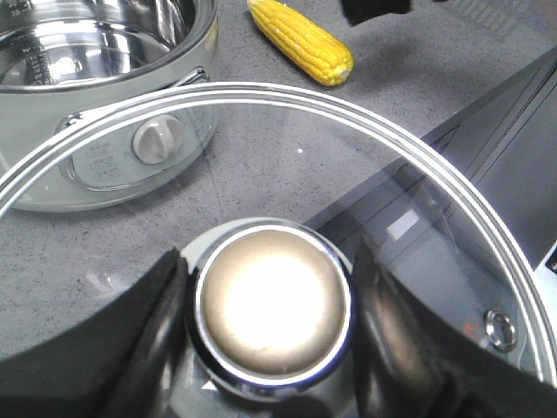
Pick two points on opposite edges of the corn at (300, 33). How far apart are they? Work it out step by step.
True size ≈ 4.9 cm
Edges: (285, 53), (311, 21)
Size in pixels = √((311 - 285)² + (53 - 21)²) = 41 px
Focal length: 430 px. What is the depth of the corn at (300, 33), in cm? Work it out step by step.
Distance = focal length · true size / size in pixels = 430 · 4.9 / 41 = 51.4 cm
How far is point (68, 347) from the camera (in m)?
0.071
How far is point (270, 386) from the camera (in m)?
0.092
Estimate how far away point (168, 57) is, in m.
0.288
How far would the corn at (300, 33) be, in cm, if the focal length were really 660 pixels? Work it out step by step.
Distance = focal length · true size / size in pixels = 660 · 4.9 / 41 = 78.9 cm
